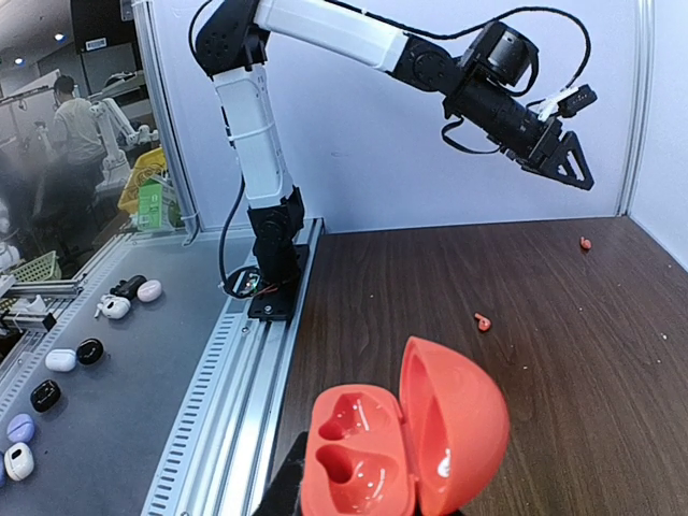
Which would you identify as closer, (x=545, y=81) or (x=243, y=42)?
(x=243, y=42)

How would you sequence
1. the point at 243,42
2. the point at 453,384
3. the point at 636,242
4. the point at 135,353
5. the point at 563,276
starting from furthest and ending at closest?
the point at 636,242
the point at 563,276
the point at 135,353
the point at 243,42
the point at 453,384

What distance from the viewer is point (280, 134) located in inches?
26.67

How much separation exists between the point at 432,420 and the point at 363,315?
0.445m

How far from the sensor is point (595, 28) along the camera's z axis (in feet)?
1.678

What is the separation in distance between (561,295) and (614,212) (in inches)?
16.98

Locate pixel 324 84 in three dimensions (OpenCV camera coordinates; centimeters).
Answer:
(-4.6, -31.5, 62.1)

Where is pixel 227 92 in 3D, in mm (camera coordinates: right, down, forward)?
(-154, -206, 413)

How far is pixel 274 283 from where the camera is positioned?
1.846ft

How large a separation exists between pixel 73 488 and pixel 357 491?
44.6 cm

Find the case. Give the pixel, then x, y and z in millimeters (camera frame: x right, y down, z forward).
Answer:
(452, 430), at (17, 29, 55)

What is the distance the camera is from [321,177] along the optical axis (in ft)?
2.376

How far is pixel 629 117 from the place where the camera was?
1.966ft

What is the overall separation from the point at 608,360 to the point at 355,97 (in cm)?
59.5

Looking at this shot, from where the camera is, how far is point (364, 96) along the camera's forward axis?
63.2cm

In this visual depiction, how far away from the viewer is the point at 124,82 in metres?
0.653

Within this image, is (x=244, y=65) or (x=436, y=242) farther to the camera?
(x=436, y=242)

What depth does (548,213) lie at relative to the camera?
0.733 m
